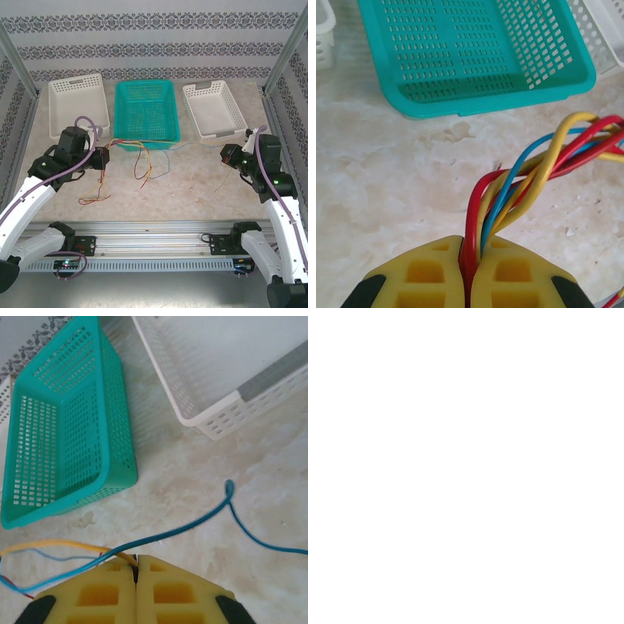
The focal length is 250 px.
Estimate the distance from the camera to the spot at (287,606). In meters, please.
approximately 0.251 meters
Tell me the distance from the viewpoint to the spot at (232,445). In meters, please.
approximately 0.328 meters
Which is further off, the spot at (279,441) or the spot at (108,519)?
the spot at (108,519)
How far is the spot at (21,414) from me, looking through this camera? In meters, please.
approximately 0.511 meters
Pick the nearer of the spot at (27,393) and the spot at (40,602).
the spot at (40,602)
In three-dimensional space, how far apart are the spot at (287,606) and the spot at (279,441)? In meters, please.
approximately 0.171 meters
